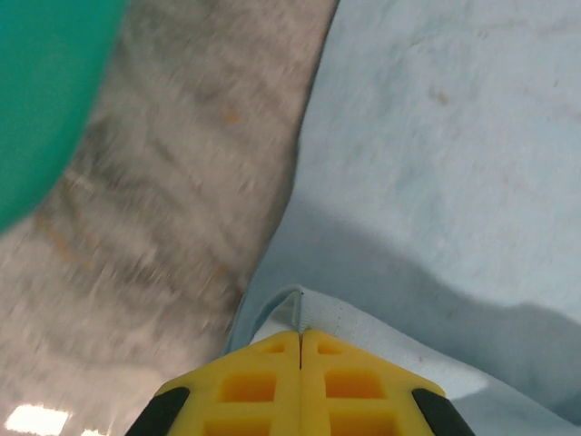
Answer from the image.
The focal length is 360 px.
Input: Measure point (360, 318) to point (518, 184), straight line. (Unit: centimeters)
Output: Around 13.0 centimeters.
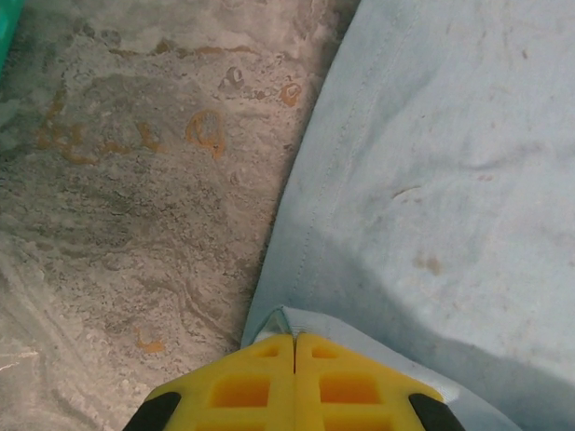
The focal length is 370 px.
Input: Measure point (48, 227) to point (68, 290), straight line. (Unit: centimeters)
Output: Around 2.1 centimeters.
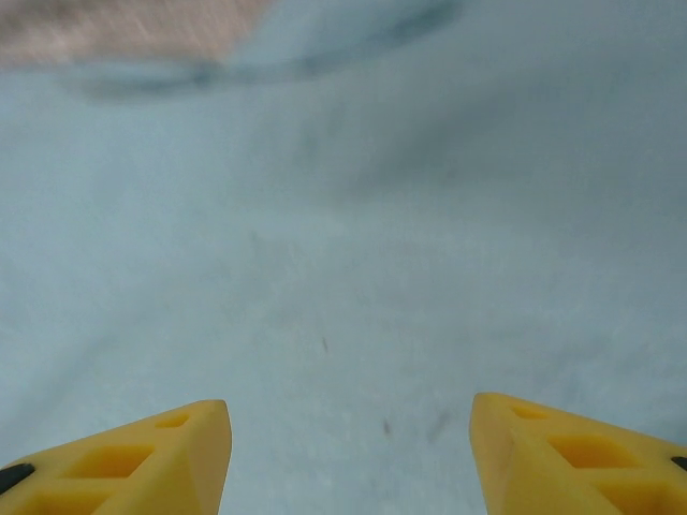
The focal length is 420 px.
Input: Measure point (78, 402) to point (547, 194), straight line. (Unit: centimeters)
Output: Around 26.2 centimeters.
